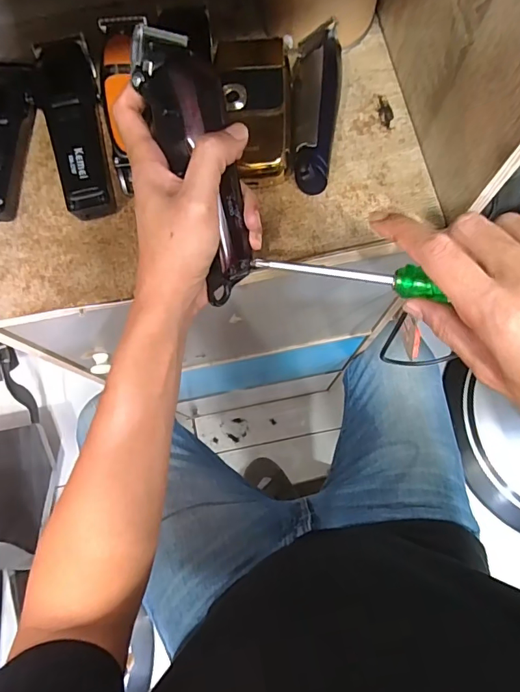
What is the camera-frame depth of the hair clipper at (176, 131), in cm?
31.1
